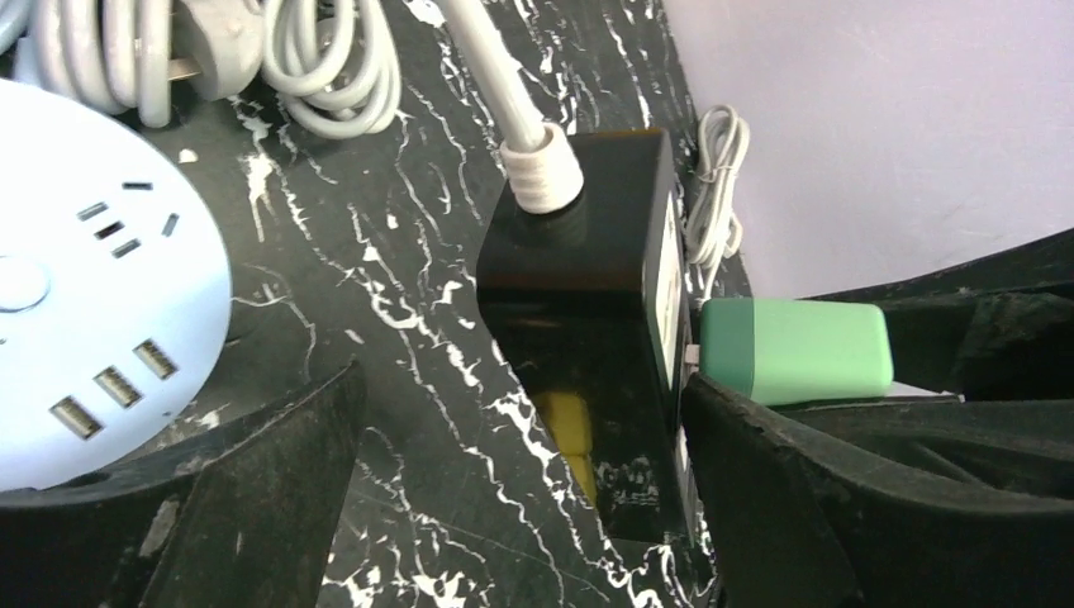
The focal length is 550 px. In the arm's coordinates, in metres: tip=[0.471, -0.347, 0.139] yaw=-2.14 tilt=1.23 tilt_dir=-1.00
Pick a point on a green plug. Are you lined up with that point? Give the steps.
Green plug: at (792, 351)
Where the gripper would land if lowered straight down: (301, 378)
Offset right in the image ≈ 0.036 m
Offset up in the image ≈ 0.005 m
Image right, in the arm's axes = (cos(yaw), sin(yaw)) = (cos(-2.14), sin(-2.14)) = (-0.539, -0.842)
Image up, in the arm's axes = (-sin(yaw), cos(yaw)) = (0.842, -0.539)
Move = offset right × image right + offset up × image up = 0.036 × (-0.539, -0.842) + 0.005 × (0.842, -0.539) = (-0.015, -0.033) m
Goal = tip + move = (0.471, -0.347) + (-0.015, -0.033) = (0.456, -0.380) m
Distance to move = √((-0.015)² + (-0.033)²) = 0.036 m
Lined up (within 0.02 m)? 0.036 ≥ 0.02, so no
